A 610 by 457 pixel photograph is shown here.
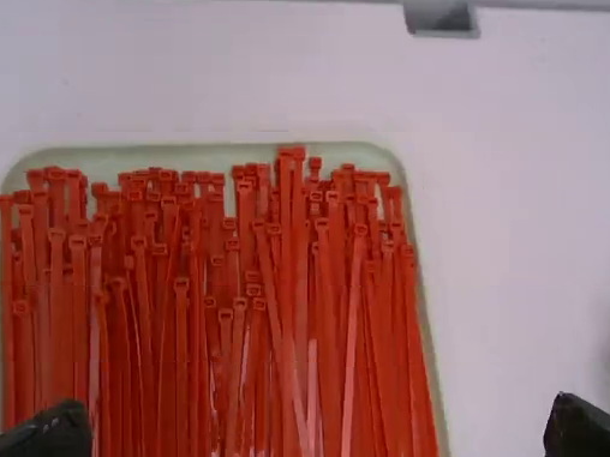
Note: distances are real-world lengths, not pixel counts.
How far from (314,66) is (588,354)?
29.9 cm

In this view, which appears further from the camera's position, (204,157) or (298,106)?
(298,106)

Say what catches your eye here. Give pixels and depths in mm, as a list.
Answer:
- pale tray (180, 154): 317 mm

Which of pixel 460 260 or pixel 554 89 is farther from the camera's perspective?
pixel 554 89

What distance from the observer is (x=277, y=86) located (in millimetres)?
351

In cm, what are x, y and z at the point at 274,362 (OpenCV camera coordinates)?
(-1.9, 8.3, 28.7)

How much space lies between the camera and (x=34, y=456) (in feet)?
0.247

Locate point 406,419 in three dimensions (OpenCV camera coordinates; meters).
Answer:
(0.065, 0.122, 0.291)

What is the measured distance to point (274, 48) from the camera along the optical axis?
36.0 centimetres

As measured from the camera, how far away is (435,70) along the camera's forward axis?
1.249 ft

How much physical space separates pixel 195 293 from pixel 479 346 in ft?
0.651

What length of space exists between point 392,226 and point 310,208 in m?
0.059

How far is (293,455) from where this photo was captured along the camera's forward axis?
0.273m

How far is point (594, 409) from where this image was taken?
79 mm

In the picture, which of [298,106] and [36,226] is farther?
[298,106]

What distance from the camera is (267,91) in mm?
348

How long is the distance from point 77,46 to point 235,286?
20.1 centimetres

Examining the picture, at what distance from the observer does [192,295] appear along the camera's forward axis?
288mm
